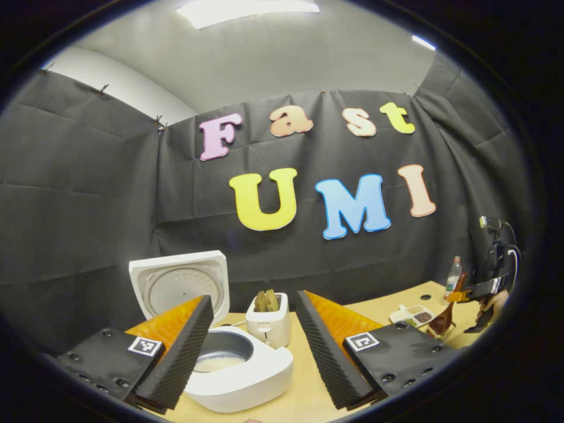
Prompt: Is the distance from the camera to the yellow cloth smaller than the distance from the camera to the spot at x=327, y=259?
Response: not visible

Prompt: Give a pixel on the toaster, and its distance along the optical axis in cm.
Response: x=268, y=319, 45.6 cm

